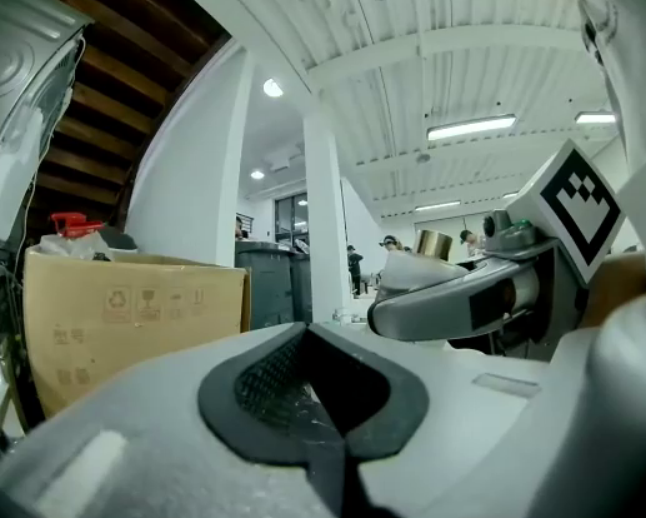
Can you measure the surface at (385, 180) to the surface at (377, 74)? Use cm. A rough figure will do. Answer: approx. 235 cm
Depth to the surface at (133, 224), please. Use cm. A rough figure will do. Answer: approx. 125 cm
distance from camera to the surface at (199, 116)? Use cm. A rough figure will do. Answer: approx. 89 cm
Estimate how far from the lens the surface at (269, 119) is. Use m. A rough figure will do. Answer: approx. 3.88 m
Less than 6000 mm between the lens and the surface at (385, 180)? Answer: yes
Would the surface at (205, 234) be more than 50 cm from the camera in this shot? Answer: yes
